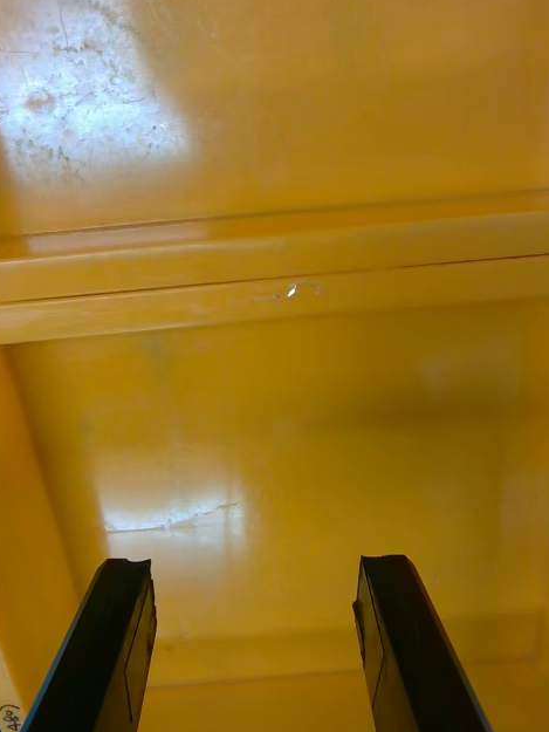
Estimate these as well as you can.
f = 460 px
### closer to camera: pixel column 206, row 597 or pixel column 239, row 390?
pixel column 239, row 390

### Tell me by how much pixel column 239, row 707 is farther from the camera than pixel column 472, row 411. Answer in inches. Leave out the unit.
2.1

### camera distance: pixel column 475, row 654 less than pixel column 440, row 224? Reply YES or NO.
NO

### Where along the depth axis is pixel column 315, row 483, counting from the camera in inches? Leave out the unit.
10.5

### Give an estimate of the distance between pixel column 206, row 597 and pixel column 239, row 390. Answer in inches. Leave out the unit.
5.8

